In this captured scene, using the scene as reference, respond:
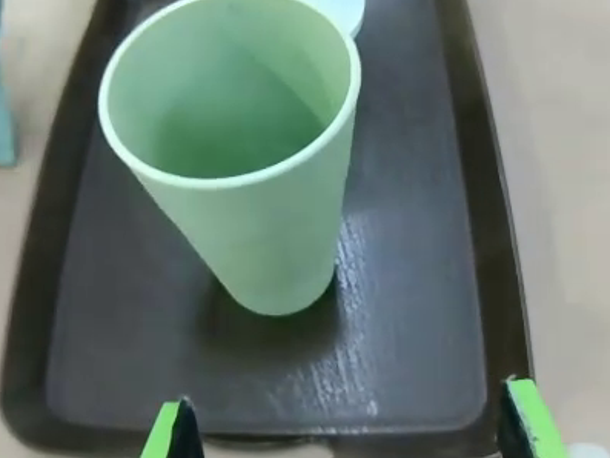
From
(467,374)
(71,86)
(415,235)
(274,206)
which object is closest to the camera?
(274,206)

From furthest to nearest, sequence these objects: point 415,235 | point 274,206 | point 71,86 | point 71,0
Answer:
1. point 71,0
2. point 71,86
3. point 415,235
4. point 274,206

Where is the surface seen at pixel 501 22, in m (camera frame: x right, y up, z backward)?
(0.156, 0.164, -0.404)

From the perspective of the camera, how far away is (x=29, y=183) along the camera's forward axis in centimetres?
36.2

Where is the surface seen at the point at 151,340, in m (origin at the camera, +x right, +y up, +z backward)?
(-0.087, -0.063, -0.305)

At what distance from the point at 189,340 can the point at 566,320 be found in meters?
0.216

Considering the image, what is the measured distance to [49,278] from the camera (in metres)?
0.318

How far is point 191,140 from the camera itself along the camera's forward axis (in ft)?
0.798

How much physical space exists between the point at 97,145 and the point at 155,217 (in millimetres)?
78

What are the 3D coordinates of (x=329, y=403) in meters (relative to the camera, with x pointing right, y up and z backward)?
(0.013, -0.092, -0.284)

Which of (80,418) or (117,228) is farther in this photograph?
(117,228)

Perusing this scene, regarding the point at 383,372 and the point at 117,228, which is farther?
the point at 117,228

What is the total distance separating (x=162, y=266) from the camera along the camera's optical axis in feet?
1.062

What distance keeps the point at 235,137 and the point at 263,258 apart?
0.075m

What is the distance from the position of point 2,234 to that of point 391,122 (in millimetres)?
275

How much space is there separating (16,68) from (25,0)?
0.309ft

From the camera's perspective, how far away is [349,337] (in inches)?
11.75

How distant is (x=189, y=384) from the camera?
0.960 feet

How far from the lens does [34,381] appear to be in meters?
0.290

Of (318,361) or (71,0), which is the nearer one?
(318,361)

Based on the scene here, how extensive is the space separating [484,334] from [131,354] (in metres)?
0.198

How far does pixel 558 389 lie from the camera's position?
0.281 meters

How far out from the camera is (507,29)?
15.75 inches
